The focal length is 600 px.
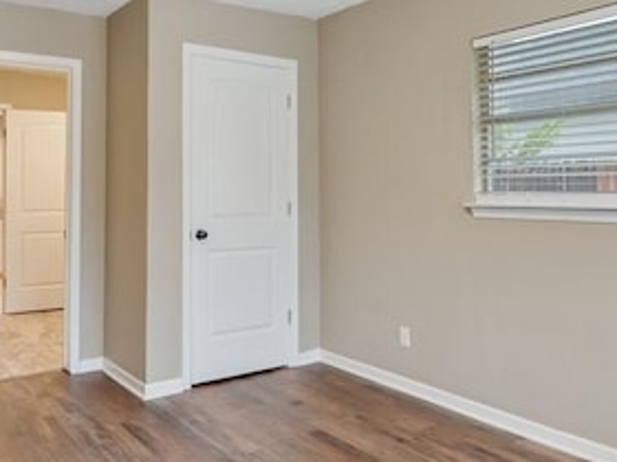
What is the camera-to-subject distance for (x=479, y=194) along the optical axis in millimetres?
3324

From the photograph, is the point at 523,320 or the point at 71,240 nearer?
the point at 523,320

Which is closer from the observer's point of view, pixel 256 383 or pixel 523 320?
pixel 523 320

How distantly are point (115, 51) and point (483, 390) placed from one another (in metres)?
3.04

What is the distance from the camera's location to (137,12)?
140 inches

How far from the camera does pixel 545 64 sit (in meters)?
3.04

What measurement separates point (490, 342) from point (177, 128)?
7.00 feet

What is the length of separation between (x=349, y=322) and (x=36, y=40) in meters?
2.79

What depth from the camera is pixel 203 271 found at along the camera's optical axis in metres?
3.76

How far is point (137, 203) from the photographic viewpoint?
358 centimetres

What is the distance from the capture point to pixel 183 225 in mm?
3644

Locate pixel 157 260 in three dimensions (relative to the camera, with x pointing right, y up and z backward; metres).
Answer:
(-0.93, -0.17, -3.54)

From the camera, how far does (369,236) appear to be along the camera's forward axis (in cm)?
397

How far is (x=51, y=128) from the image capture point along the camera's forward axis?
582 centimetres

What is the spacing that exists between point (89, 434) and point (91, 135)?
1972 mm

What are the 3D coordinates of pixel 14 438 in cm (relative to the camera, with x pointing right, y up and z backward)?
(-147, -103, -285)

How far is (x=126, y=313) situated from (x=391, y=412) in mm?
1703

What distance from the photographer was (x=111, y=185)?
12.9 ft

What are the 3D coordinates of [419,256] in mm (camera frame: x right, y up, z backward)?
(620, -138, -3646)

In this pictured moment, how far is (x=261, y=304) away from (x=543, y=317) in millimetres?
1736
